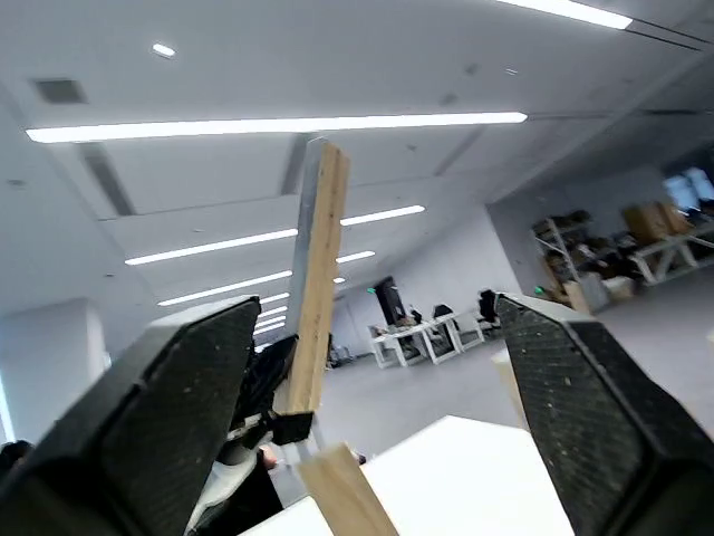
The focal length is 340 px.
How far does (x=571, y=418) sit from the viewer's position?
6.5 cm

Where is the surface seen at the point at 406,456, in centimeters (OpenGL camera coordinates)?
(8.4, -40.6, -80.3)

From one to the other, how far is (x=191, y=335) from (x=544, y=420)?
0.254 feet

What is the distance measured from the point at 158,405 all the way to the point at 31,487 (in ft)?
0.062

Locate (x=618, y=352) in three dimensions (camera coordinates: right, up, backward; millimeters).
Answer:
(44, -12, -61)

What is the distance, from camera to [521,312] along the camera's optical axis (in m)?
0.084

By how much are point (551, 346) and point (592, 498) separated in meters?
0.027

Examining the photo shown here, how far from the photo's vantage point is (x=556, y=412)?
0.070 m

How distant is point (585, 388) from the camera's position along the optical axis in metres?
0.061

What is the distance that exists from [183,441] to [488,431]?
816 millimetres

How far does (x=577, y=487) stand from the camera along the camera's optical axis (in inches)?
2.55

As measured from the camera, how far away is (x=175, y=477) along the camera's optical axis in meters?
0.063

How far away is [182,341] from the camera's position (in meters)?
0.065

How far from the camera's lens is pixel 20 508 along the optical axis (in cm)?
4.1

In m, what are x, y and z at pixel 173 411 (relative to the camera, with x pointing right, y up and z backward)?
(-0.037, -0.023, -0.063)

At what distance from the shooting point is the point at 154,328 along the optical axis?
0.068 m

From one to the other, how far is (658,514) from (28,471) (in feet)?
0.286

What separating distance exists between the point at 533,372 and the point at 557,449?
0.053ft
